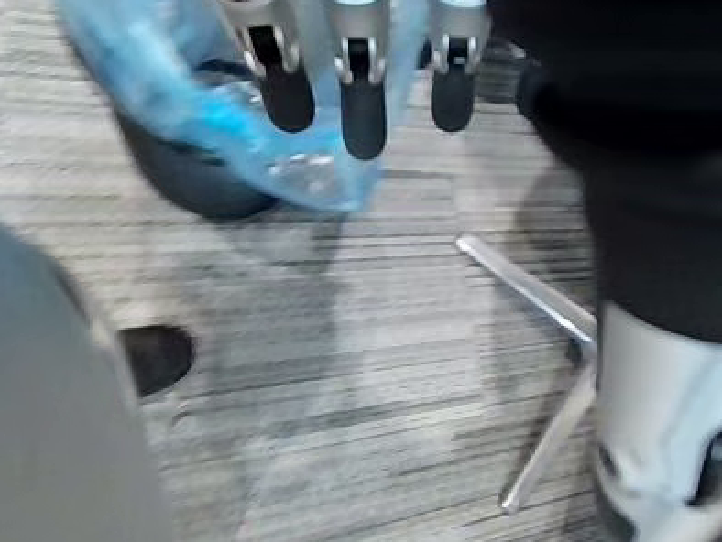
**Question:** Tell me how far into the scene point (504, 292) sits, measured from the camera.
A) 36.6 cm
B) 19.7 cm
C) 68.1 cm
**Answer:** C

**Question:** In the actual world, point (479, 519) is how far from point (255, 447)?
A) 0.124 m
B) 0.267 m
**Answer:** B

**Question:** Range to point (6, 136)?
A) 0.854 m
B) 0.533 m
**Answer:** B

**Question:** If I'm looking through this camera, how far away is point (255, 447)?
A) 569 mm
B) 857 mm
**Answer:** A

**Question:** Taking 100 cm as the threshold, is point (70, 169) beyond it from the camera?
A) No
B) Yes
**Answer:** A

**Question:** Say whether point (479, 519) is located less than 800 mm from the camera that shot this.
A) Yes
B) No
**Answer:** A

